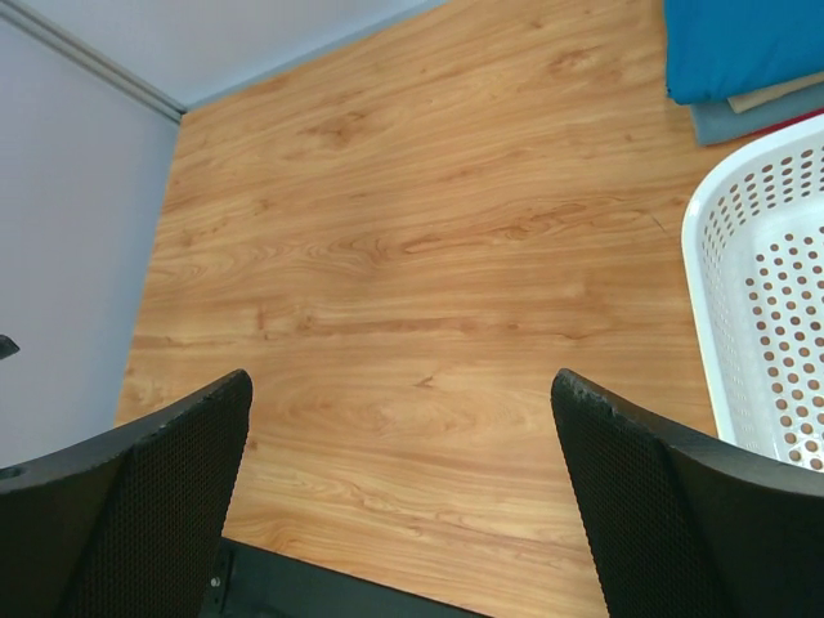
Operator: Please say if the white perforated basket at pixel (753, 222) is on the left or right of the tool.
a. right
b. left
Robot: a
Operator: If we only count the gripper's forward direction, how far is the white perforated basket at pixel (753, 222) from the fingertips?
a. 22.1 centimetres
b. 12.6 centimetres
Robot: a
